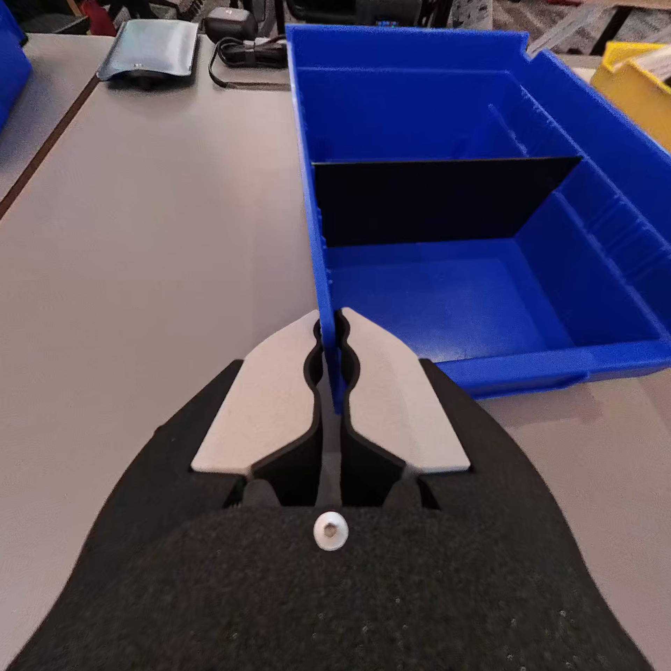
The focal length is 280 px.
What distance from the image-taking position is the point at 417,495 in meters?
0.06

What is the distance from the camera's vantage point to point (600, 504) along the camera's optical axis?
16.7 centimetres

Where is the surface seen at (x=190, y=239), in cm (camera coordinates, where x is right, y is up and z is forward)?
(-12.9, 8.5, 24.9)

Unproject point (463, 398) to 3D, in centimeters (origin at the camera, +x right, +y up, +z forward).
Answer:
(3.6, -1.8, 8.0)

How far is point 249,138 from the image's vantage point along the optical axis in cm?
32.8

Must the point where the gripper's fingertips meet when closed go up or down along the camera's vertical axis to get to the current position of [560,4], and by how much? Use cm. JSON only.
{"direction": "up", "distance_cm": 339.6}

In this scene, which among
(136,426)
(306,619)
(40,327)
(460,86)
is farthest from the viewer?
(460,86)

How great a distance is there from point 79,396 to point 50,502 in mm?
60

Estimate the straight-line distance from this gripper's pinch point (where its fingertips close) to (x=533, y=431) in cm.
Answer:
15.7

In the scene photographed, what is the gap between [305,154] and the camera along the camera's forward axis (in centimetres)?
15.6

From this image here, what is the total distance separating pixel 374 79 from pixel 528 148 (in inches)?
5.95

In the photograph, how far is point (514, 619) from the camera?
4.0cm

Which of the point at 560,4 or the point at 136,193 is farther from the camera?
the point at 560,4

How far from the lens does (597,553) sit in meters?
0.15

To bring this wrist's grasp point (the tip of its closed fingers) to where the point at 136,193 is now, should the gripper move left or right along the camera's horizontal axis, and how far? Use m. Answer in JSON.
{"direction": "left", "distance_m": 0.192}

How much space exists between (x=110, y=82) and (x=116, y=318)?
15.00 inches

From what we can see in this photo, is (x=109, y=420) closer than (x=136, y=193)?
Yes

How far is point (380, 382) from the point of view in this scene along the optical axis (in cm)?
8.5

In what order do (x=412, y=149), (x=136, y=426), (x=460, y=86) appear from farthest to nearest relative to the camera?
(x=412, y=149) → (x=460, y=86) → (x=136, y=426)

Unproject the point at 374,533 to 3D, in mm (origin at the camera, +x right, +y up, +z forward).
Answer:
(7, -34, 49)

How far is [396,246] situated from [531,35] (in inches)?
145.39

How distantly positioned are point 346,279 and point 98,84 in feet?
1.45

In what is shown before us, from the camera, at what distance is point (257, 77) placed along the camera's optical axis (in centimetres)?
39.8

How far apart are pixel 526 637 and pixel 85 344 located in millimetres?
259

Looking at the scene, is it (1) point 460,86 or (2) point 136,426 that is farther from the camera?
(1) point 460,86

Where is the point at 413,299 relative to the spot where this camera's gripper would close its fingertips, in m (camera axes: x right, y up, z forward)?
(0.065, 0.020, 0.087)

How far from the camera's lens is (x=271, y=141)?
0.33 m
